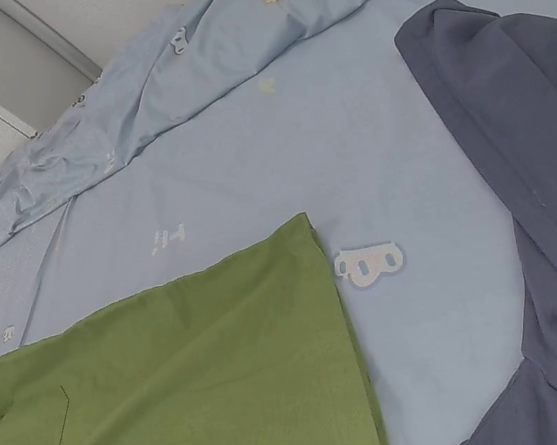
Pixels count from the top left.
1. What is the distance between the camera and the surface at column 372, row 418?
200 mm
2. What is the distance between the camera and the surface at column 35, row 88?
1194 mm
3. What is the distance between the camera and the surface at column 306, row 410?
218 mm
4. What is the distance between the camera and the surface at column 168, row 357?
283 mm
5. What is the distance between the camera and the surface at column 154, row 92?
552 mm
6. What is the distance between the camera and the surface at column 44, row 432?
274 mm
